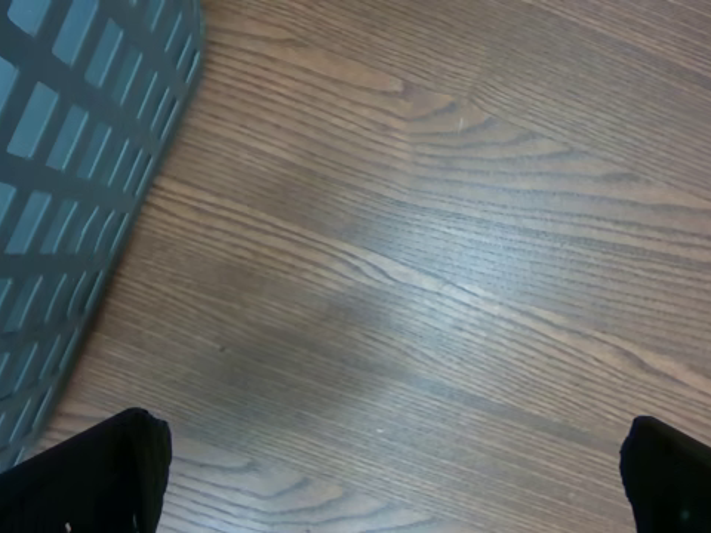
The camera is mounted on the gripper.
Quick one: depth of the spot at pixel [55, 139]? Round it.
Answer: roughly 19 cm
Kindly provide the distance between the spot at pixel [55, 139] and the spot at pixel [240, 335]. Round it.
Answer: roughly 18 cm
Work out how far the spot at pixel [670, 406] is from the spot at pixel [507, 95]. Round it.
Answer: roughly 26 cm
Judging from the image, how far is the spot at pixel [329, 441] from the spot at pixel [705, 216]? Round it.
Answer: roughly 32 cm
